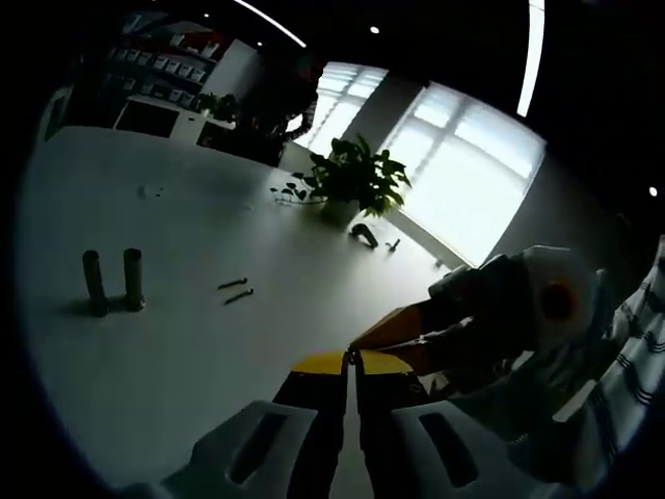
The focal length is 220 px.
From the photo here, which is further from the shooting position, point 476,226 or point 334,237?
point 476,226

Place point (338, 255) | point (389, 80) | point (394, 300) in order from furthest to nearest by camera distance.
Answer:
point (389, 80), point (338, 255), point (394, 300)

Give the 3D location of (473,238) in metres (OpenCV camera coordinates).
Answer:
(1.342, -0.175, 2.103)

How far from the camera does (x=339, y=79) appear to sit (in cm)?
292.4

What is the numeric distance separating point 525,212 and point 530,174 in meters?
0.481

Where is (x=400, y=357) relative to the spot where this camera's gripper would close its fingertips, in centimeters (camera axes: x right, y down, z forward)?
(2.8, 0.3, 0.5)

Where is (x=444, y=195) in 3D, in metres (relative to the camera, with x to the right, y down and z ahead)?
(1.070, -0.658, 2.246)

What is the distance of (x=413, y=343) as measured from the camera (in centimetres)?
12.7

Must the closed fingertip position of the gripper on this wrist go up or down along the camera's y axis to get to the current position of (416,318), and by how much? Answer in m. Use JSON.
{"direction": "up", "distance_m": 0.020}

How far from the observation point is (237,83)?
3.357 m

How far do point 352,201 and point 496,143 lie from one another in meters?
2.263

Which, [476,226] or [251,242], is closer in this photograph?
[251,242]

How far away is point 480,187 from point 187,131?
3.431 metres

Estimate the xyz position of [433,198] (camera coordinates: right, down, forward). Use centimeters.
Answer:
(96.1, -64.0, 230.2)

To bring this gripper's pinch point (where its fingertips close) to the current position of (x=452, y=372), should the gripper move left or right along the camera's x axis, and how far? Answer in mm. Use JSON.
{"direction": "right", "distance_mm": 65}

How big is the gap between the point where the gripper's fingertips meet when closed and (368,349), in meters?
0.010

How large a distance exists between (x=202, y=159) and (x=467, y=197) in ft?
7.828

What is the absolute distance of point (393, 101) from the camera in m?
2.403

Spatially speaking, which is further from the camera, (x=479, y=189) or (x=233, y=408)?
(x=479, y=189)

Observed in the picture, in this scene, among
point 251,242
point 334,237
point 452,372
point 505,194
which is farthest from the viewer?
point 505,194

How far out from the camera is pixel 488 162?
6.422 feet

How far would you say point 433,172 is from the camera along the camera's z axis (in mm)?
2283

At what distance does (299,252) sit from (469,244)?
2.165 m

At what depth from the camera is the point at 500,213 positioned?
1939mm

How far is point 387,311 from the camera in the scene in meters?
0.479

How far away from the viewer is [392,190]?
0.798 metres

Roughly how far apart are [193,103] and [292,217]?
15.729 ft
